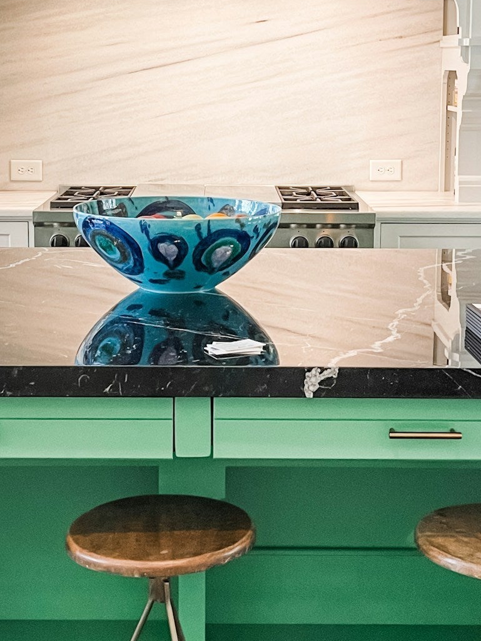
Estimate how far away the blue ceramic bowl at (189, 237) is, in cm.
213.7
